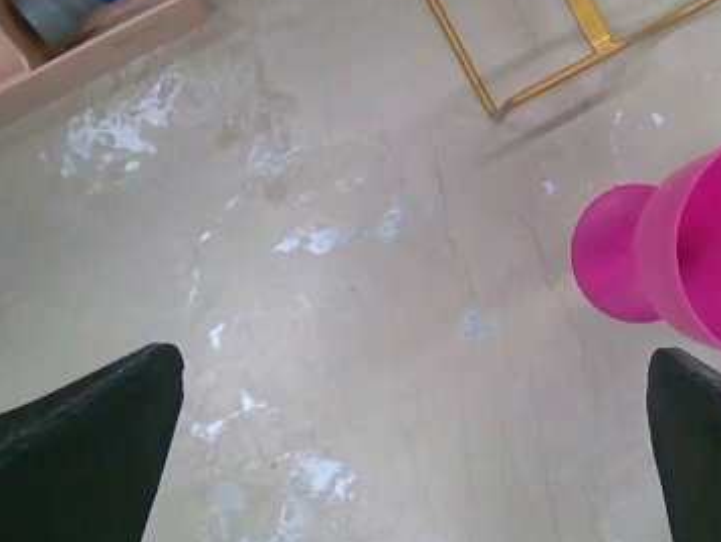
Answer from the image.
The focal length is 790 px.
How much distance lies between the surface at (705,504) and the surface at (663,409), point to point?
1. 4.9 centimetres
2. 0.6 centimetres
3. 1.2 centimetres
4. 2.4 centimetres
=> 4
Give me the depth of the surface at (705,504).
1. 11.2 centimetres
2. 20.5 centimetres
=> 1
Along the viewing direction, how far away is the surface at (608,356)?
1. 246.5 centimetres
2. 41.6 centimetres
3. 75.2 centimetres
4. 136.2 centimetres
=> 2
